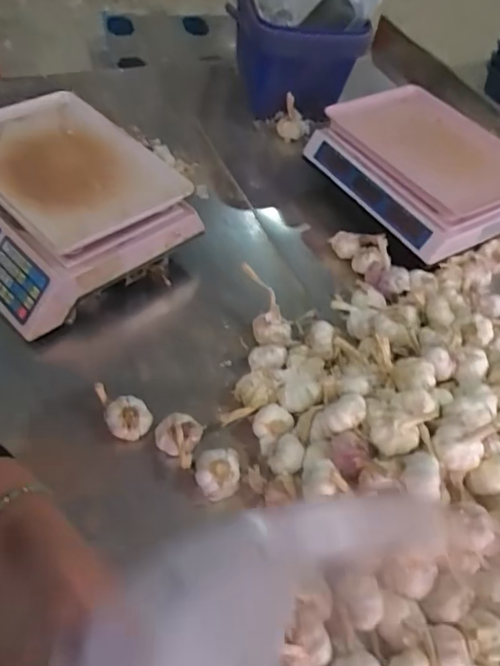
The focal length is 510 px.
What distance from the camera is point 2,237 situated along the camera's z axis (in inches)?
27.84

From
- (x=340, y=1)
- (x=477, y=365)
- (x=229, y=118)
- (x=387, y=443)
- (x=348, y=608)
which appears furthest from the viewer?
(x=229, y=118)

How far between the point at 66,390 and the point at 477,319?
0.574 metres

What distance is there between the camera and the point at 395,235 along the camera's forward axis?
2.877ft

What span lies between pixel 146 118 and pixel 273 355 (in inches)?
26.98

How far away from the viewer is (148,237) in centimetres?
74.1

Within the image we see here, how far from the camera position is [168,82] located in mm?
1114

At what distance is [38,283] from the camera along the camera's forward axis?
0.665 metres

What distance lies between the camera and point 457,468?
1.867 feet

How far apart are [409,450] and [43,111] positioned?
0.757 metres

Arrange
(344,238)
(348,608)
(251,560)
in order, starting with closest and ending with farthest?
(251,560), (348,608), (344,238)

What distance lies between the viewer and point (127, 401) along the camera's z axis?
61.5cm

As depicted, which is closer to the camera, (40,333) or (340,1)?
(40,333)

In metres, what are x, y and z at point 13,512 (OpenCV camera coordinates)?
(-0.151, 0.114, 0.311)

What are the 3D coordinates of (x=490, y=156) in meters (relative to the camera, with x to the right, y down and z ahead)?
(0.415, -0.304, 0.945)

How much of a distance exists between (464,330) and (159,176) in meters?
0.484

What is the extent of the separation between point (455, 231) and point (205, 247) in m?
0.426

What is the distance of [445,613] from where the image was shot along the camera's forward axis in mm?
502

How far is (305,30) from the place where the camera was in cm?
101.6

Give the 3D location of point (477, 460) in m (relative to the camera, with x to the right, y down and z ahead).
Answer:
(0.245, 0.139, 0.562)

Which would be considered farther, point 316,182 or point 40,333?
point 316,182

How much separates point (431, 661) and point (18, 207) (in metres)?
0.738

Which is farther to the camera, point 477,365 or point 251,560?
point 477,365
